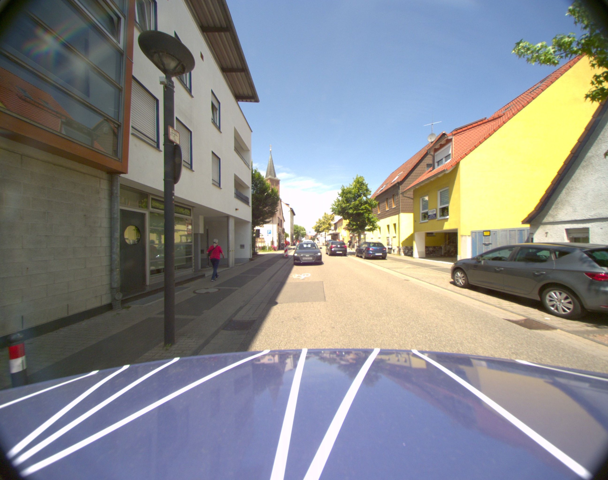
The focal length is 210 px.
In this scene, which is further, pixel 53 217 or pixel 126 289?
pixel 126 289

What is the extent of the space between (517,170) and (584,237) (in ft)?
22.4

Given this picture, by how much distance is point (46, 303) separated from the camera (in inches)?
138

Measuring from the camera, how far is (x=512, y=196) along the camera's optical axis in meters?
12.1

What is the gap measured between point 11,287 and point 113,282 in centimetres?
145

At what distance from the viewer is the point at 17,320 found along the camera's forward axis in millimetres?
3159

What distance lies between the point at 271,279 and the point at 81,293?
19.6 feet

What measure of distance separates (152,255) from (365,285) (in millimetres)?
7355

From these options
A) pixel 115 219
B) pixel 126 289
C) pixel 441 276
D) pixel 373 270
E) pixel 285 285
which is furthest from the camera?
pixel 373 270

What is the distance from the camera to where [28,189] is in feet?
10.8

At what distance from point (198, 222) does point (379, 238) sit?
68.5 ft

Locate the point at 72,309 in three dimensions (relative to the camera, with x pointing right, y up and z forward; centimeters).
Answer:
(-425, -123, 390)

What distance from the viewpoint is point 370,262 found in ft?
50.4

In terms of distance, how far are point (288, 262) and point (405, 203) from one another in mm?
12534

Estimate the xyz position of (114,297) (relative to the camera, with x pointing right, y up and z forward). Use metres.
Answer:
(-4.08, -1.18, 4.58)

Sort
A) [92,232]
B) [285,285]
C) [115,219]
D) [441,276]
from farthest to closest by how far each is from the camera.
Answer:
[441,276] → [285,285] → [115,219] → [92,232]

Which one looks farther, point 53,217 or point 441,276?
point 441,276

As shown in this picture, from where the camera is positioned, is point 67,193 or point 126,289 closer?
point 67,193

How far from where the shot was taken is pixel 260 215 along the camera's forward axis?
722 inches

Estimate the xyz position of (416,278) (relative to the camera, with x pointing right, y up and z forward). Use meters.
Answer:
(4.65, -1.51, 8.97)

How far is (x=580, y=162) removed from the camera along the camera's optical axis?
7074 millimetres

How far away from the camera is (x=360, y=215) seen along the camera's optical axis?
2131cm

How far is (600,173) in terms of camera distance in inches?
260
